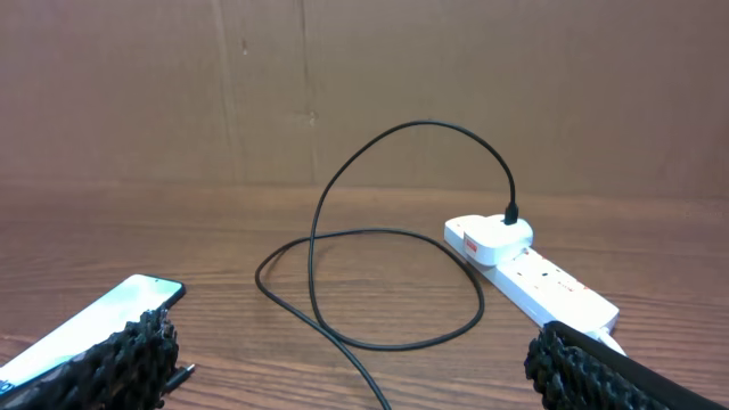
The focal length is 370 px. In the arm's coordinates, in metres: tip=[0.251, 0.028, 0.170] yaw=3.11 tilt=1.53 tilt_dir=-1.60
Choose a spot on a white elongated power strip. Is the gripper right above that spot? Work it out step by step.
White elongated power strip: at (542, 289)
Where the gripper would land: below the picture
Error right in the picture ≈ 0.163 m
Error up in the picture ≈ 0.200 m
Picture right, in the arm's axes = (cos(yaw), sin(yaw)) = (cos(3.11), sin(3.11)) = (-1.000, 0.032)
Picture up, in the arm's axes = (-sin(yaw), cos(yaw)) = (-0.032, -1.000)
Move = error right × picture right + error up × picture up = 0.163 × (-1.000, 0.032) + 0.200 × (-0.032, -1.000) = (-0.169, -0.195) m
New position = tip + move = (0.251, 0.028) + (-0.169, -0.195) = (0.082, -0.167) m
Distance to move = √((-0.169)² + (-0.195)²) = 0.258 m
Lined up (within 0.02 m)? 0.258 ≥ 0.02, so no
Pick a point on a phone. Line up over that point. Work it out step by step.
Phone: at (142, 294)
Where the gripper would land: below the picture
Error right in the picture ≈ -0.234 m
Error up in the picture ≈ 0.230 m
Picture right, in the arm's axes = (cos(yaw), sin(yaw)) = (cos(3.11), sin(3.11)) = (-1.000, 0.032)
Picture up, in the arm's axes = (-sin(yaw), cos(yaw)) = (-0.032, -1.000)
Move = error right × picture right + error up × picture up = -0.234 × (-1.000, 0.032) + 0.230 × (-0.032, -1.000) = (0.227, -0.237) m
New position = tip + move = (0.251, 0.028) + (0.227, -0.237) = (0.478, -0.209) m
Distance to move = √(0.227² + (-0.237)²) = 0.328 m
Lined up to begin with (within 0.02 m)? 0.328 ≥ 0.02, so no
